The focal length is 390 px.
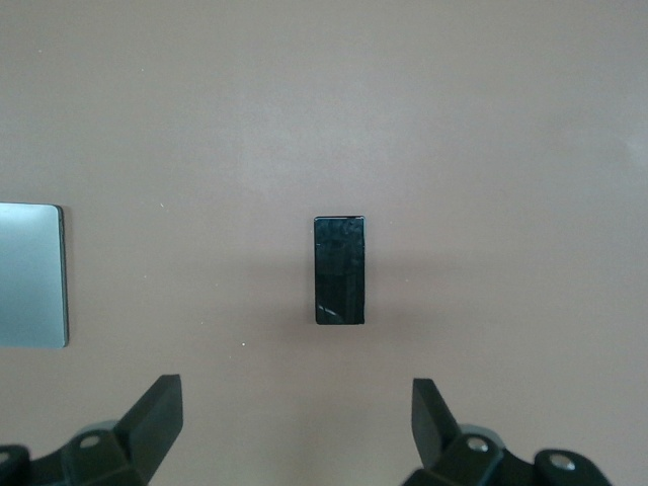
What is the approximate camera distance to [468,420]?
1.949 feet

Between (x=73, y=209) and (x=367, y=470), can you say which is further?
(x=367, y=470)

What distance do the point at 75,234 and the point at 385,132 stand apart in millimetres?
469

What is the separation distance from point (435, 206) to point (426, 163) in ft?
0.201

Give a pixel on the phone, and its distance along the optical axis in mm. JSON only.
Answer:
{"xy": [339, 268], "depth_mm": 561}

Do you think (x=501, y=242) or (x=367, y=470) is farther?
(x=367, y=470)

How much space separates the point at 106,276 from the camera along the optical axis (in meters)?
0.572

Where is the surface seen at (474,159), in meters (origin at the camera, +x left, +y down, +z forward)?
(-0.208, -0.120, 0.549)

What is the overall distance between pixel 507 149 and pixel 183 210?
0.466m

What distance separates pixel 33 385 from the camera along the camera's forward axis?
1.943 feet

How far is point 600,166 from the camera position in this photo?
54.9cm

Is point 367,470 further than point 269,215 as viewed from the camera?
Yes

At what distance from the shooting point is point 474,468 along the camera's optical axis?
0.315ft

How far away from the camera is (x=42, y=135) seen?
21.55 inches

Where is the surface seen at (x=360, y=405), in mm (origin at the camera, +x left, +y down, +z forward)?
(-52, 244, 593)

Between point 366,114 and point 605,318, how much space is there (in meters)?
0.463

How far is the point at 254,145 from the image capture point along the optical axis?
54.8 centimetres

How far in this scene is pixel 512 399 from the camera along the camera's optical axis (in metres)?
0.590
